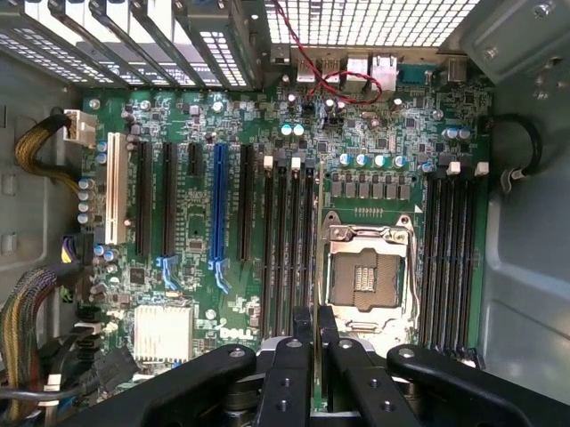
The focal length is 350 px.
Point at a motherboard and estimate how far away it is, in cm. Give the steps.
Position in the image: (236, 209)
Edge pixels: (92, 233), (484, 219)
Apparent span = √((484 - 92)² + (233 - 219)²) = 392 px
Real span ≈ 30.9 cm
Distance from the camera = focal length · real span / apparent span = 350 · 30.9 / 392 = 27.6 cm
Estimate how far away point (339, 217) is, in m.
0.274
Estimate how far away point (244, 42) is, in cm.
20.1
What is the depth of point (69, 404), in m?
0.255
